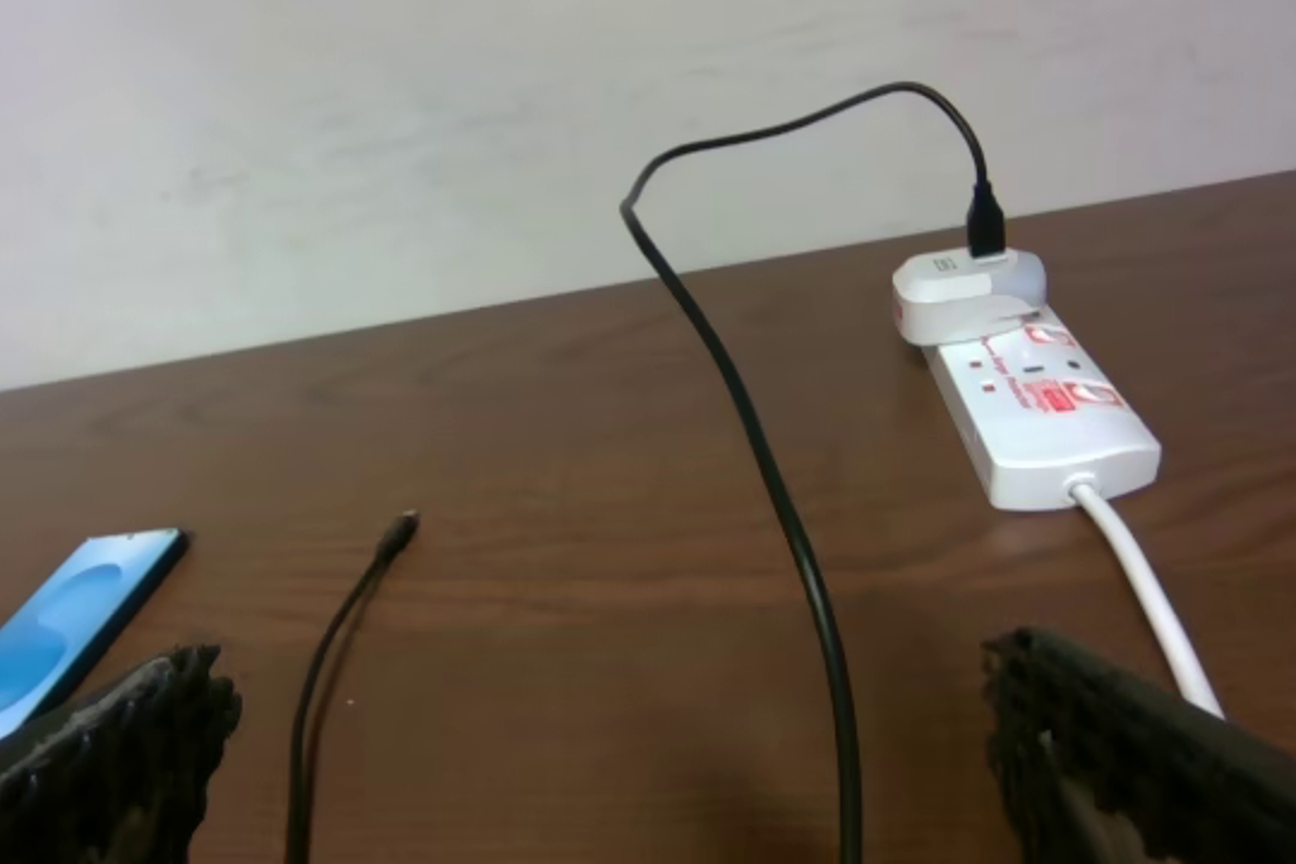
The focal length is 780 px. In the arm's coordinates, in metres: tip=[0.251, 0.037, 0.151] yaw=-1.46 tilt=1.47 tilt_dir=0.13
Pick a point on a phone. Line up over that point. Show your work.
Phone: pixel (44, 649)
Going straight down, the gripper lands: below the image
Offset right in the image ≈ -0.311 m
Offset up in the image ≈ 0.208 m
Image right, in the arm's axes = (cos(yaw), sin(yaw)) = (cos(-1.46), sin(-1.46)) = (0.111, -0.994)
Image up, in the arm's axes = (-sin(yaw), cos(yaw)) = (0.994, 0.111)
Move = offset right · image right + offset up · image up = -0.311 · (0.111, -0.994) + 0.208 · (0.994, 0.111) = (0.172, 0.332) m
Target = tip + move = (0.251, 0.037) + (0.172, 0.332) = (0.423, 0.369) m
Length of the move = √(0.172² + 0.332²) = 0.374 m
Already lined up (within 0.02 m)? 0.374 ≥ 0.02, so no
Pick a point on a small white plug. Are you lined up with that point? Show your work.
Small white plug: pixel (966, 298)
Going straight down, the gripper lands: below the image
Offset right in the image ≈ 0.165 m
Offset up in the image ≈ 0.296 m
Image right, in the arm's axes = (cos(yaw), sin(yaw)) = (cos(-1.46), sin(-1.46)) = (0.111, -0.994)
Image up, in the arm's axes = (-sin(yaw), cos(yaw)) = (0.994, 0.111)
Move = offset right · image right + offset up · image up = 0.165 · (0.111, -0.994) + 0.296 · (0.994, 0.111) = (0.313, -0.131) m
Target = tip + move = (0.251, 0.037) + (0.313, -0.131) = (0.564, -0.094) m
Length of the move = √(0.313² + (-0.131)²) = 0.339 m
Lined up (within 0.02 m)? 0.339 ≥ 0.02, so no
